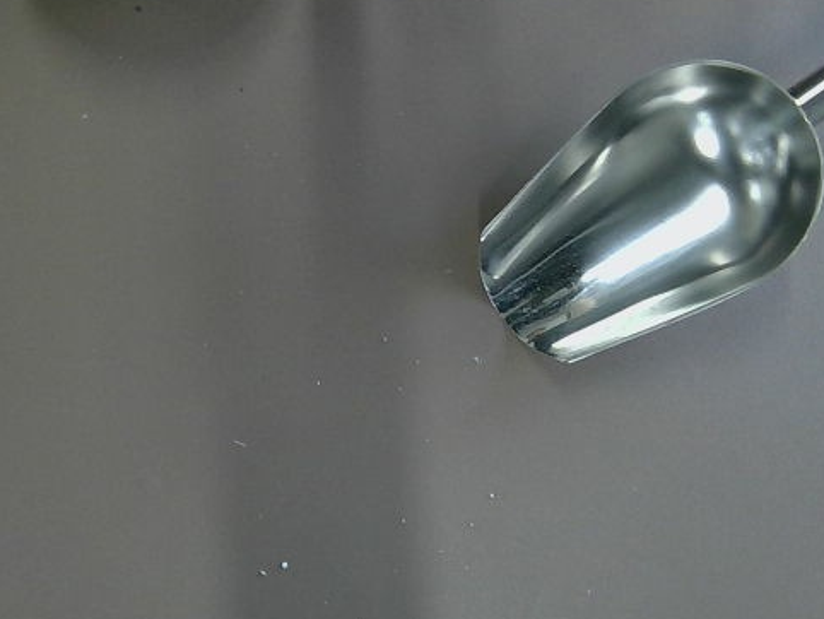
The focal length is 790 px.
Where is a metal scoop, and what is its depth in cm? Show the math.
Position in the image: (657, 211)
Endpoints: (703, 61), (791, 252)
Apparent span = sqrt((791 - 703)^2 + (252 - 61)^2) = 210 px
True span ≈ 8.7 cm
Depth = focal length * true span / apparent span = 790 * 8.7 / 210 = 32.7 cm
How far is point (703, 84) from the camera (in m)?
0.33
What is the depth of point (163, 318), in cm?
37.7
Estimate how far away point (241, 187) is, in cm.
37.6
